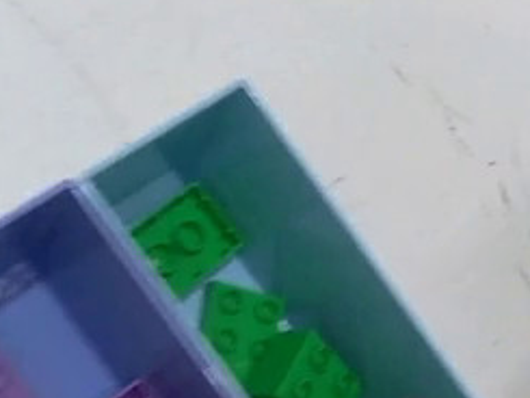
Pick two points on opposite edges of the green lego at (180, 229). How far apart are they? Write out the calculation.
True span ≈ 3.3 cm
Endpoints: (162, 207), (215, 272)
Span in the image = √((215 − 162)² + (272 − 207)²) = 84 px
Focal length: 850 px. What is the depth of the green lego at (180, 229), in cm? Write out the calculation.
Distance = focal length × true span ÷ span in the image = 850 × 3.3 ÷ 84 = 33.4 cm
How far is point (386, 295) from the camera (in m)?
0.294
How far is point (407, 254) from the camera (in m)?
0.389
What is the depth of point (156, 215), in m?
0.327
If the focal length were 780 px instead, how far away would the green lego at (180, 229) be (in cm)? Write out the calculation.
Distance = focal length × true span ÷ span in the image = 780 × 3.3 ÷ 84 = 30.6 cm
